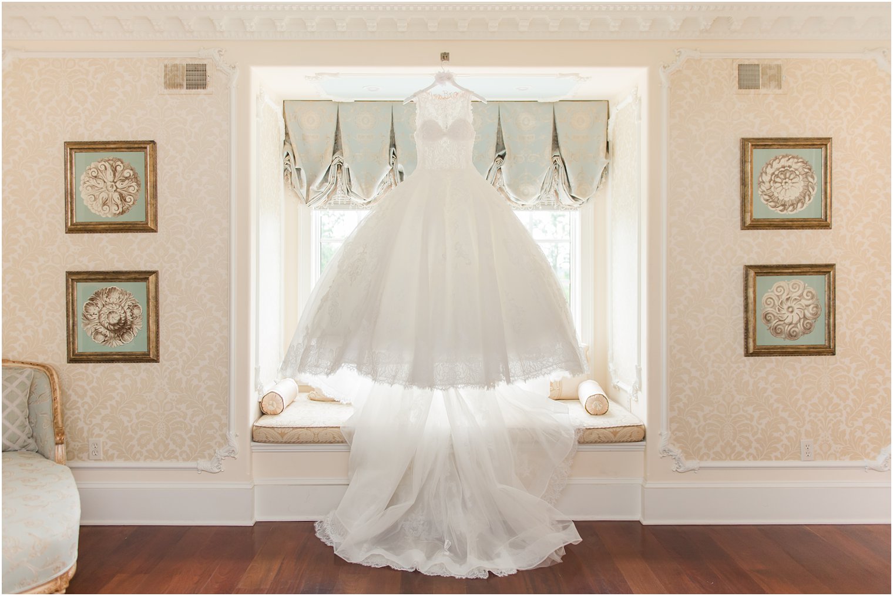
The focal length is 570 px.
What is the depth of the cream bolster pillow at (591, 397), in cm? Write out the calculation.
Endpoints: (593, 380), (593, 415)
Physical span ≈ 22.1 cm
Span in the image = 415 − 380 = 35 px
Distance from the camera = focal length × physical span / span in the image = 570 × 22.1 / 35 = 359.9 cm
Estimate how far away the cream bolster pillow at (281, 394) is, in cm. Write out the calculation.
Endpoints: (262, 412), (295, 381)
Physical span ≈ 28.1 cm
Span in the image = √((295 − 262)² + (412 − 381)²) = 45 px
Distance from the camera = focal length × physical span / span in the image = 570 × 28.1 / 45 = 355.9 cm
